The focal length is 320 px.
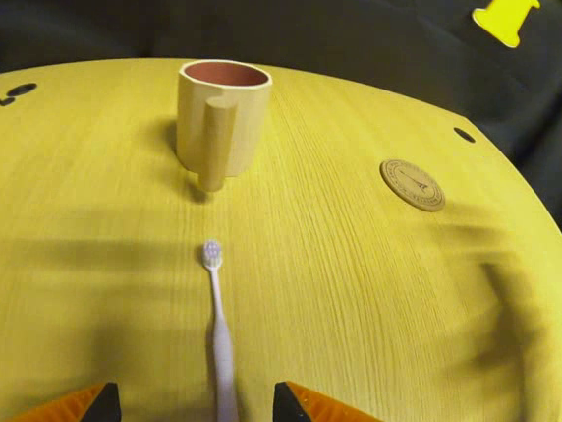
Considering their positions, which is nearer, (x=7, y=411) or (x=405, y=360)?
(x=7, y=411)

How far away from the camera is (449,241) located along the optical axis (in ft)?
1.013

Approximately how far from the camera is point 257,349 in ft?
0.569

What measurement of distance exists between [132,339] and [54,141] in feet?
0.836

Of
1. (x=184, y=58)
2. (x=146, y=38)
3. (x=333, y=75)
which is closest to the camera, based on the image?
(x=146, y=38)

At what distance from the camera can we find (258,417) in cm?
14.2

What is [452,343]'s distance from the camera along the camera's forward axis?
0.217 metres

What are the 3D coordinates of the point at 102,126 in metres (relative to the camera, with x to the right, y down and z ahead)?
(-0.189, -0.114, 0.298)

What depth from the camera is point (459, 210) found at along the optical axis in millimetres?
364

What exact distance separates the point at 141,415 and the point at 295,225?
193mm

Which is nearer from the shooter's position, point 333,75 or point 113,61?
point 113,61

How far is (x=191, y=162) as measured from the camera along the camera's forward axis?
0.869 feet

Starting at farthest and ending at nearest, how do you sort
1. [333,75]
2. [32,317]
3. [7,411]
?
[333,75]
[32,317]
[7,411]

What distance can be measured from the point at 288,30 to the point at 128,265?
505 millimetres

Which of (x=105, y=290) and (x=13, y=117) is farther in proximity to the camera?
(x=13, y=117)

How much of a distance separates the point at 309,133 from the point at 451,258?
230 mm

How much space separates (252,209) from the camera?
25.9 centimetres

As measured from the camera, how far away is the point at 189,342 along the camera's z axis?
164mm

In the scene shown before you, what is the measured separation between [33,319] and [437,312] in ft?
1.005

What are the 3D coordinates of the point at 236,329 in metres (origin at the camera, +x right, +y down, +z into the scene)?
(-0.025, 0.082, 0.179)

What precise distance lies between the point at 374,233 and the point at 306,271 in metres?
0.090

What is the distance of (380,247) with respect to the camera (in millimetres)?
269

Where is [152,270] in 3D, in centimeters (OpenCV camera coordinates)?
(-8.4, 4.4, 19.1)
